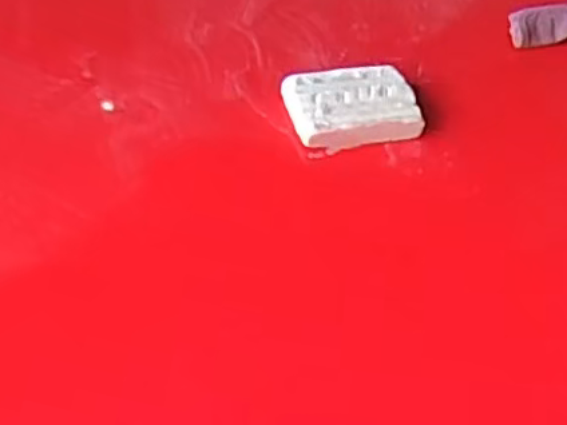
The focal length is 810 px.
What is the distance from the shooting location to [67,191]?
41.3 centimetres

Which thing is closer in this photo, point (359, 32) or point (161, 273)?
point (161, 273)

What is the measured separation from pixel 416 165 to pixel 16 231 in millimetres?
207

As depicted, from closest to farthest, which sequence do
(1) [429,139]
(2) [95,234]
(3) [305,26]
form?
(2) [95,234] < (1) [429,139] < (3) [305,26]

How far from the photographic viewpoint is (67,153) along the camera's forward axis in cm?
42.7

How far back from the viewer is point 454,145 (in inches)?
18.31

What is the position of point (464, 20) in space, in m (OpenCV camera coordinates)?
(0.121, -0.129, 0.531)

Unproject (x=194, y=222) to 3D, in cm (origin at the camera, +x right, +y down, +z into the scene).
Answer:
(-4.5, 0.5, 42.5)

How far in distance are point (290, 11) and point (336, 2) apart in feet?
0.109

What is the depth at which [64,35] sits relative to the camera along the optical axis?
0.478m

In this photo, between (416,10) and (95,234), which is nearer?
(95,234)

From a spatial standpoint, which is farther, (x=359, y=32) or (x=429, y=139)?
(x=359, y=32)

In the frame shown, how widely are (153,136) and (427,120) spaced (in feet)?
0.499

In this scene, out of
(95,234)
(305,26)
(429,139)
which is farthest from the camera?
(305,26)

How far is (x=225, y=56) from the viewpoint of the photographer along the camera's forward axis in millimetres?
485

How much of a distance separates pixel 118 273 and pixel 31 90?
0.120 metres

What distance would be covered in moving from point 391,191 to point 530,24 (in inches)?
6.87

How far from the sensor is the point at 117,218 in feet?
1.357

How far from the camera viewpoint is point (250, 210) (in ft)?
1.428

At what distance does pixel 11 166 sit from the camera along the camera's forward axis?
0.422 m

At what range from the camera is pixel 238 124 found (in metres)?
0.446

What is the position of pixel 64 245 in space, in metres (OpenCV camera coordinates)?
(-0.104, 0.016, 0.403)

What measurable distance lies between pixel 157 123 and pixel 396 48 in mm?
163
